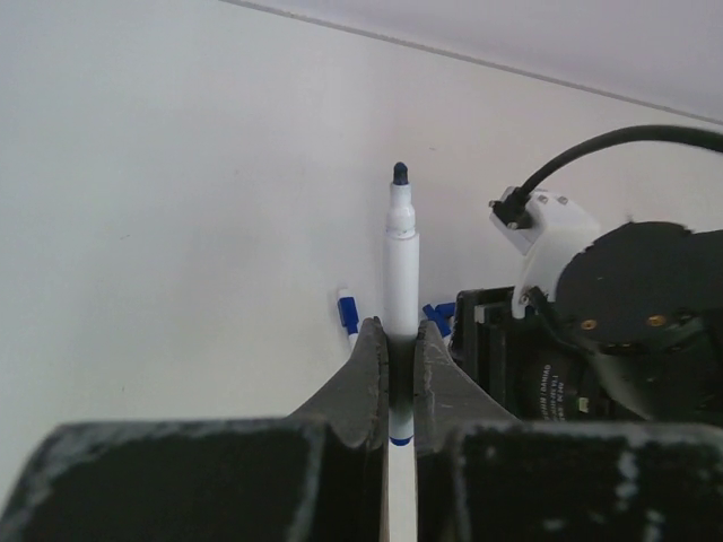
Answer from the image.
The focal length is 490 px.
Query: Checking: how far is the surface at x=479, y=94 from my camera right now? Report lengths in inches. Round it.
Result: 25
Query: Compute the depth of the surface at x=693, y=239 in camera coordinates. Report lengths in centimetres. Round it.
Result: 15
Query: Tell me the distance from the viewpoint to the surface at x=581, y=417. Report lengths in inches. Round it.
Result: 9
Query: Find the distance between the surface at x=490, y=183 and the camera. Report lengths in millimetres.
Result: 554
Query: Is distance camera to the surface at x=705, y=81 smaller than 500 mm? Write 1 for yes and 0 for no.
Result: 0
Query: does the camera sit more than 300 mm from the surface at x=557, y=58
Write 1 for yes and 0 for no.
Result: 1
